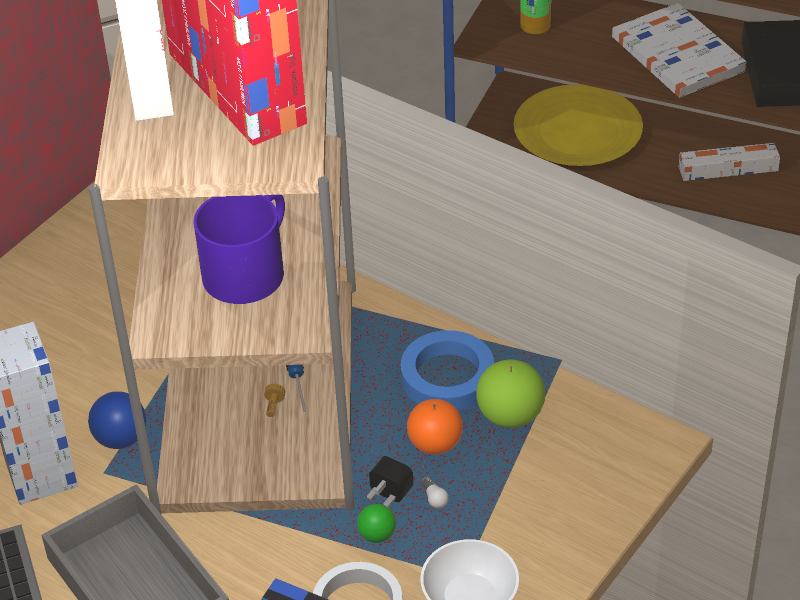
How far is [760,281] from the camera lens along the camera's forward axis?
2223 mm

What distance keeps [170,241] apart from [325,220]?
0.321m

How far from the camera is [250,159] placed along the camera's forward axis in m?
1.823

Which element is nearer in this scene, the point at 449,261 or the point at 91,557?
the point at 91,557

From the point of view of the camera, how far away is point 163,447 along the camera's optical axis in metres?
2.187

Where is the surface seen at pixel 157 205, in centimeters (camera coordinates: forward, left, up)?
(213.5, 27.2, 10.6)

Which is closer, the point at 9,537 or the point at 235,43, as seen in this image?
the point at 235,43

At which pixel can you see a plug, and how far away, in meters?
(390,480), 2.116 meters

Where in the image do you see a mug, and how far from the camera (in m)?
[241, 263], 1.976 m

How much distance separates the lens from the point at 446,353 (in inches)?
90.53

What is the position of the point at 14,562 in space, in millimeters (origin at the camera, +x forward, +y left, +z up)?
(2074, 420, -286)

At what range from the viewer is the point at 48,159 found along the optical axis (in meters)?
2.455

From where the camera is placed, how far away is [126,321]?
92.95 inches

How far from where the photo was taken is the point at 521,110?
394.2cm

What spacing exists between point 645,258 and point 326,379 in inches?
16.42

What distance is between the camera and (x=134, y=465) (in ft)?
7.187

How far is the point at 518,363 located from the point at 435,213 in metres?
0.380

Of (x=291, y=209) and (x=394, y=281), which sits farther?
(x=394, y=281)

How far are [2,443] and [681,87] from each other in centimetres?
184.5
